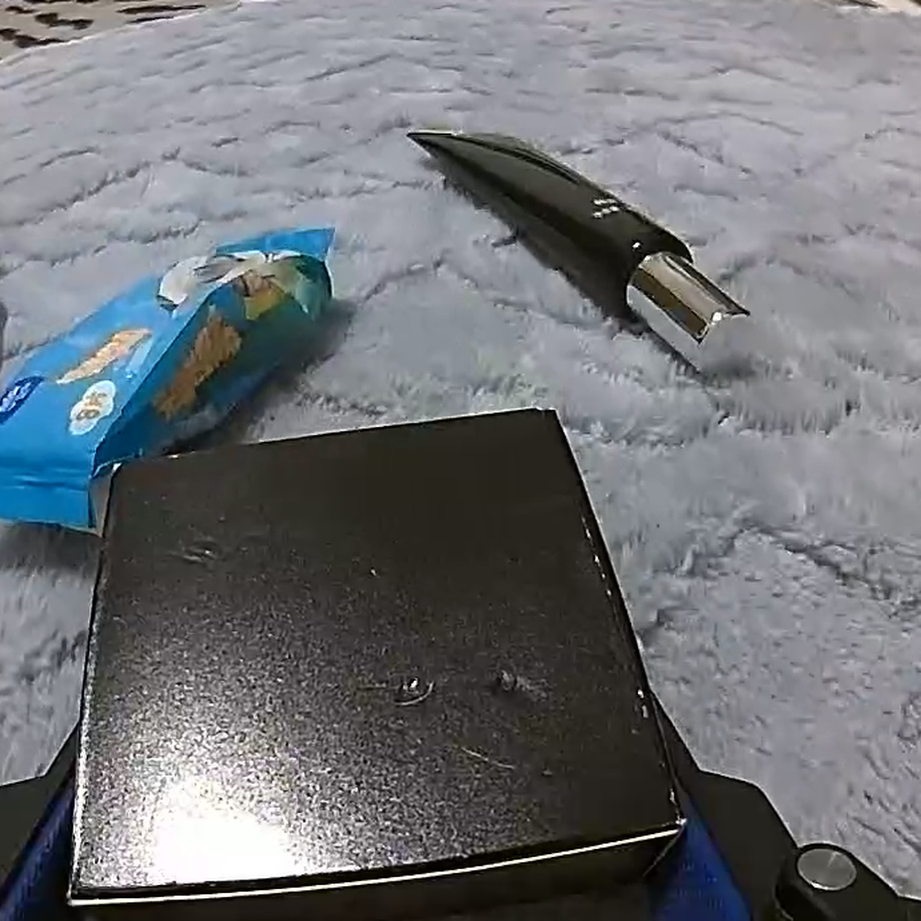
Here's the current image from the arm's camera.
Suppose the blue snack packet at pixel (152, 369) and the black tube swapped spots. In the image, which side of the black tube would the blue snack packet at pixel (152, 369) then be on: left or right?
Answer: Right.
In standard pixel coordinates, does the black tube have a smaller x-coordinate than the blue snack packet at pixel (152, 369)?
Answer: No.
